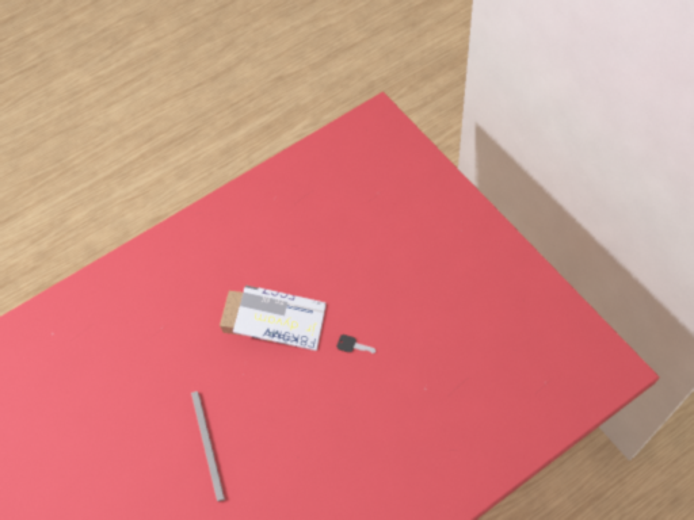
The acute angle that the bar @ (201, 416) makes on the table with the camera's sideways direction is 72 degrees.
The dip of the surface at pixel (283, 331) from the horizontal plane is 13 degrees.
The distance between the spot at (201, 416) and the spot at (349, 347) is 23 centimeters.
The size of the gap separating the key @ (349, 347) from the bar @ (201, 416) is 21 centimeters.
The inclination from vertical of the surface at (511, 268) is 90 degrees.
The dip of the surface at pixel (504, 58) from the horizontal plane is 90 degrees.
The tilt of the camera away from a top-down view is 29 degrees.
